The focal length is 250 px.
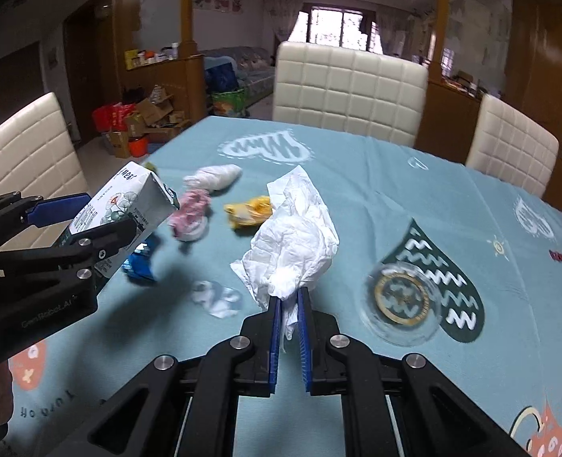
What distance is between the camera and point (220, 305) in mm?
205

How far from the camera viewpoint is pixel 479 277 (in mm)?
226

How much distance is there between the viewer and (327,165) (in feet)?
1.276

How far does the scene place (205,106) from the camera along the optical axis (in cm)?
210.7

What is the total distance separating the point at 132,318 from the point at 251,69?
4.680m

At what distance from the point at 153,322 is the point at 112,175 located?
2258 millimetres

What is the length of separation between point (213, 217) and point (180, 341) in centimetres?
15.3

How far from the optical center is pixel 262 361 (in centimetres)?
7.0

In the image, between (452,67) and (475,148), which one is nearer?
(475,148)

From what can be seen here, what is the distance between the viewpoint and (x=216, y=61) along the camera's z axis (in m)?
2.209

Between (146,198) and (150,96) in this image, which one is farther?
(150,96)

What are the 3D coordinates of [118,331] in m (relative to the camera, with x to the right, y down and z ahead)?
(-0.149, 0.093, 0.173)

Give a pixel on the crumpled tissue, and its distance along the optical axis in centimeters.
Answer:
(292, 237), 13.3 centimeters

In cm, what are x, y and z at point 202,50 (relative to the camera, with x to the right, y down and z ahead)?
(-123.2, -276.4, 293.2)

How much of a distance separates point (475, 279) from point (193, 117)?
2.409m

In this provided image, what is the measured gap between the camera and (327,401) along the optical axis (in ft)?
0.480

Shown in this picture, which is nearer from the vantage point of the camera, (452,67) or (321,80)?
(321,80)

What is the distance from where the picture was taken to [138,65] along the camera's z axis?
179.8 cm
